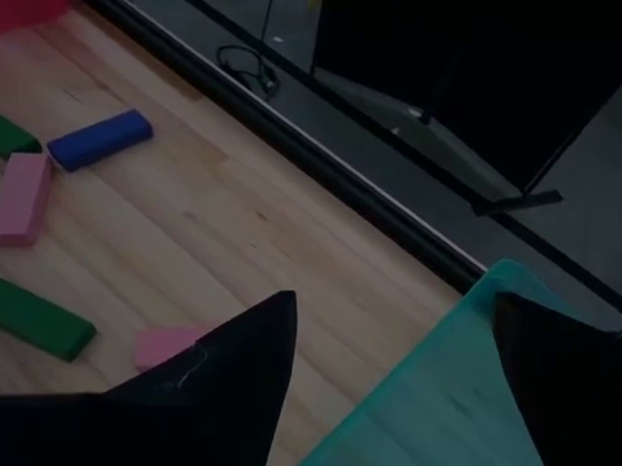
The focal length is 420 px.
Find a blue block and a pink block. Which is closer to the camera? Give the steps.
Blue block: at (104, 137), depth: about 34.1 cm
Pink block: at (18, 211), depth: about 29.0 cm
Depths: 29.0 < 34.1
Closer: pink block
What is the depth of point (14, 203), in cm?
29.2
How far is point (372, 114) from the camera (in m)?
1.810
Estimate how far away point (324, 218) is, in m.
0.369
